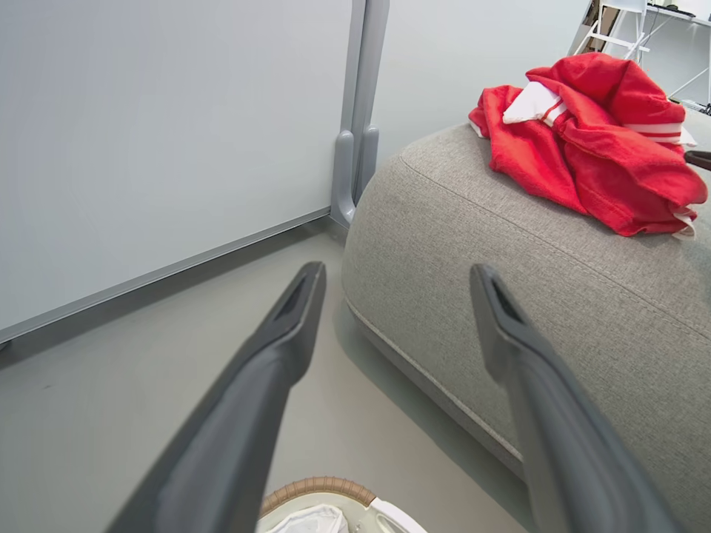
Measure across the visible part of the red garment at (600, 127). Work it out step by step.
True size ≈ 14.1 cm
Endpoints: (565, 206), (630, 61)
Size in the image = √((630 - 565)² + (206 - 61)²) = 159 px
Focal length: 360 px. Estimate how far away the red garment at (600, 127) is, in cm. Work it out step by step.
Distance = focal length × true size / size in the image = 360 × 14.1 / 159 = 31.9 cm
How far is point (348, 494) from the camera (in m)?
0.291
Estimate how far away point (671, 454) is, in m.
0.266
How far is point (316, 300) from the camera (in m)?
0.094
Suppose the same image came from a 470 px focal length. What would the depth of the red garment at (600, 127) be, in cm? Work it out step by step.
Distance = focal length × true size / size in the image = 470 × 14.1 / 159 = 41.7 cm
